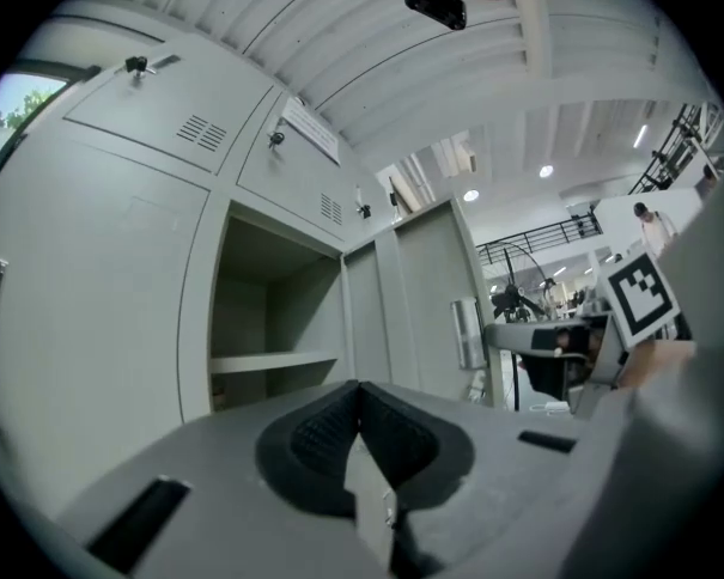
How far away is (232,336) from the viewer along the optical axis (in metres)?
0.49

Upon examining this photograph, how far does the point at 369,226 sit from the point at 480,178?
568.6 centimetres

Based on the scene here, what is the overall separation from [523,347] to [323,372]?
15.07 inches

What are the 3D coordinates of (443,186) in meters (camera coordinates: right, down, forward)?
(2.348, -2.996, 4.549)

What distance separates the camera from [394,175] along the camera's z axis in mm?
3794

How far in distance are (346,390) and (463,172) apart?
578.8 cm

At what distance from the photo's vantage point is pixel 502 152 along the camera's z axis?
3.18 m

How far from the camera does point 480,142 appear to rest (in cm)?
307.8

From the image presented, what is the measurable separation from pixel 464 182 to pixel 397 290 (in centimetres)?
580.7

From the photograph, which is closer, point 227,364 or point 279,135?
point 227,364

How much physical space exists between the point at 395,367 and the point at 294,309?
13.46 inches

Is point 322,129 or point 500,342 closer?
point 500,342

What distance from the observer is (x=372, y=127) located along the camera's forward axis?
127.1cm

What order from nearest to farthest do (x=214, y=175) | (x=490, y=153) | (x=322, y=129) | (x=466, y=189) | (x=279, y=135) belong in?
(x=214, y=175)
(x=279, y=135)
(x=322, y=129)
(x=490, y=153)
(x=466, y=189)

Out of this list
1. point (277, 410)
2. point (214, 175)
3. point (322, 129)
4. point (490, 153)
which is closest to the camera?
point (277, 410)

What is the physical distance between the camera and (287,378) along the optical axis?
473 mm

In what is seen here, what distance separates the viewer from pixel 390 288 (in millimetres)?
302

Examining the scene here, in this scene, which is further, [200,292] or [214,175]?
[214,175]

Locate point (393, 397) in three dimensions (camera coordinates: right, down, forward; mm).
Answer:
(15, 54, 81)

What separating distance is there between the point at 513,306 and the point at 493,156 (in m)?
4.75

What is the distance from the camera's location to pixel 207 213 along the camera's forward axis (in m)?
0.17

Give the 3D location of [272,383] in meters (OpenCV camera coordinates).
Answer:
(-0.296, 0.310, 0.519)

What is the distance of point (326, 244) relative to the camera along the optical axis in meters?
0.35
